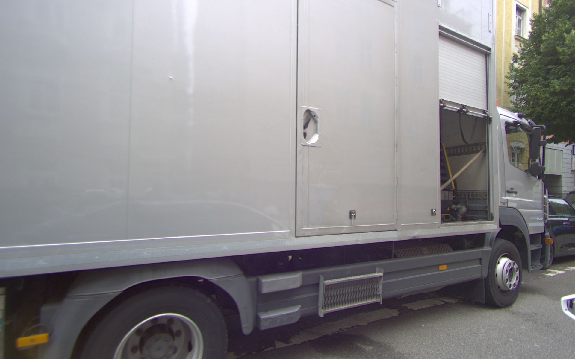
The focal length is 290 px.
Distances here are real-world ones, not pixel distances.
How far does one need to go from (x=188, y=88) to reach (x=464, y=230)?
9.98 ft

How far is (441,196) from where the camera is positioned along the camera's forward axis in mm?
3034

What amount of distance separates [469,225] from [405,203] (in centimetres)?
111

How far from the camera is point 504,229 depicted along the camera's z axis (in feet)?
11.8

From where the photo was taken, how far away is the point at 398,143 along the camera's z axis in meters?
2.77

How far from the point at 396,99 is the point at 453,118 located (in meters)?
1.74

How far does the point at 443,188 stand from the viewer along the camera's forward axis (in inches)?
146

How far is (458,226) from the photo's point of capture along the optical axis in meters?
3.18

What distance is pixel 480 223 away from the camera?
337cm

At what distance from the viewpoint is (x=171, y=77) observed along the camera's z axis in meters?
1.81

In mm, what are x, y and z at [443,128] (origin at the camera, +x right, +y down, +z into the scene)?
(2162, -722, 4139)

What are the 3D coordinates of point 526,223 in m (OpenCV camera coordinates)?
(3.44, 0.59, 4.29)

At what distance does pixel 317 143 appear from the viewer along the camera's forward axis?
2.34 m

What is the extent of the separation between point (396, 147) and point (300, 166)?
3.48 feet

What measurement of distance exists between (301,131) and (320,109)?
24 centimetres

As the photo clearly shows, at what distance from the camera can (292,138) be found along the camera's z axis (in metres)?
2.20

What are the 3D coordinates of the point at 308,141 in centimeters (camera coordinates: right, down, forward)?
(15, -30, 230)

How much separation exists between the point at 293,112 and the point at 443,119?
2.90 meters
